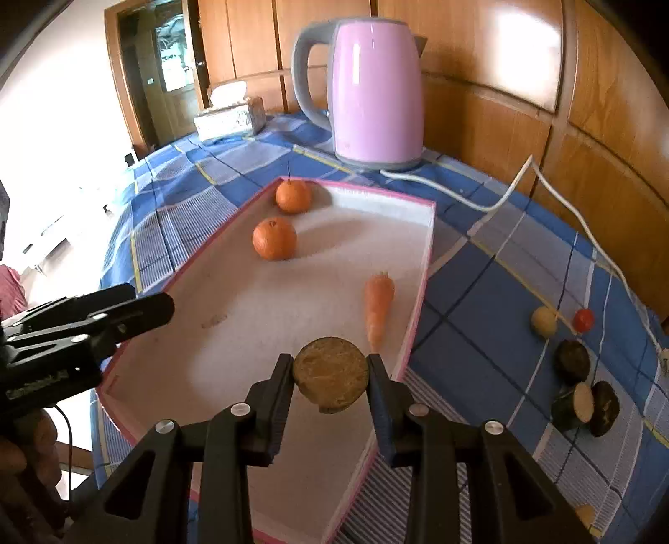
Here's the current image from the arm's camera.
Input: How far into the scene is the carrot @ column 379, row 308, counting from the camera? (Unit: mm) Just the number.
Output: 177
Input: Quick one: depth of the checked cloth @ column 481, row 276? (Unit: mm) Just the number.
Output: 216
Input: the pale small fruit @ column 544, row 321 further than 100 mm from cam
Write 1 for yes and 0 for no.
Output: 1
Input: Let me know the depth of the pink kettle @ column 376, row 92. (Unit: mm) Just the number.
Output: 262
